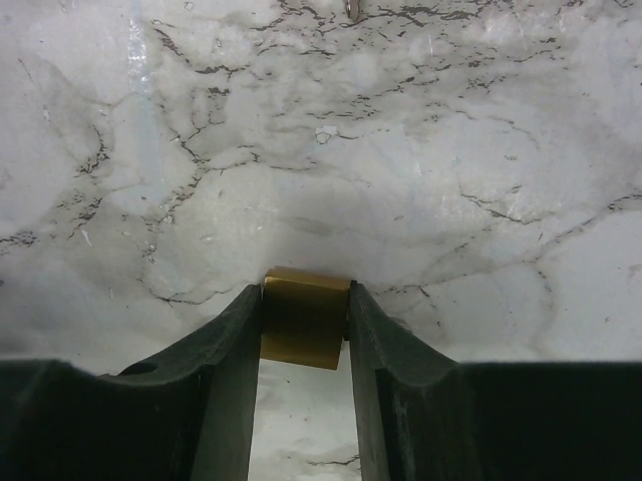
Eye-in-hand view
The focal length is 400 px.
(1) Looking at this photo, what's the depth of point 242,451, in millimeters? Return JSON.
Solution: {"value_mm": 102}
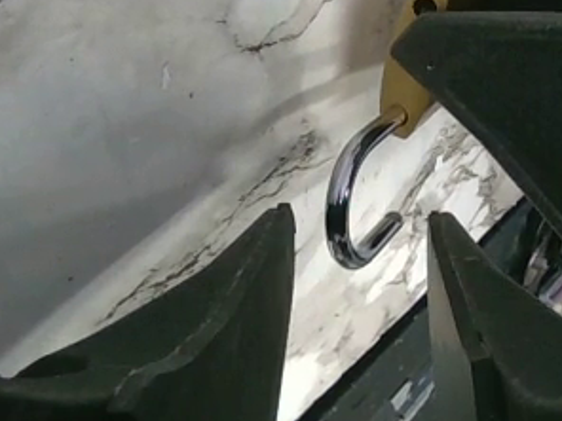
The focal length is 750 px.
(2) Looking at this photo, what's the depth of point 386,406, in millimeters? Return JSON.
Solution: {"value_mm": 342}
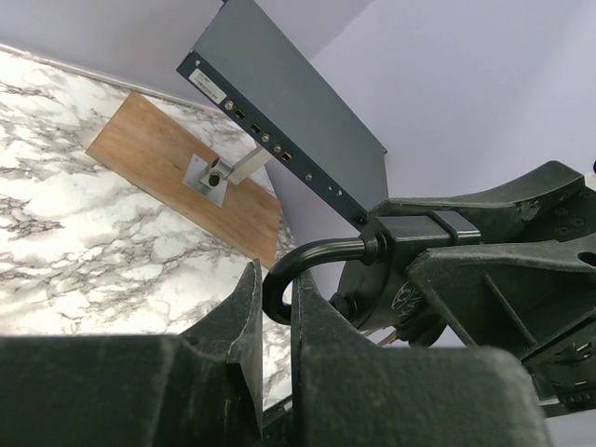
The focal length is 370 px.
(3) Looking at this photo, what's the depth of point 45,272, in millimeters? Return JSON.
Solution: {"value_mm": 496}
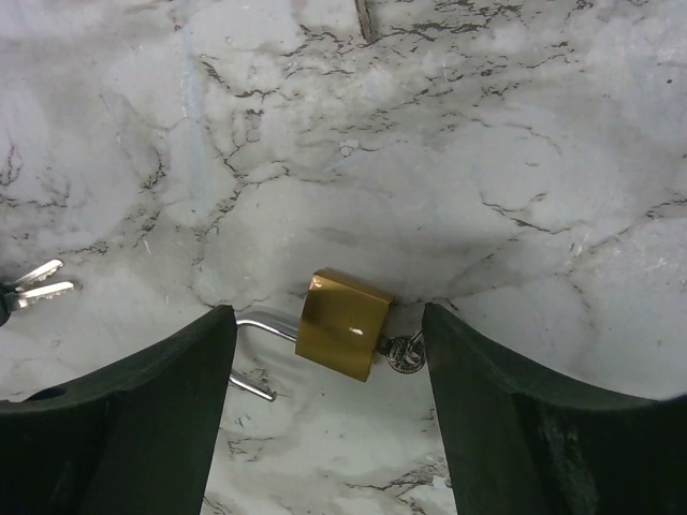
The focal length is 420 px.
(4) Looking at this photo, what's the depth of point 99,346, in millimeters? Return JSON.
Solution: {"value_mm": 214}
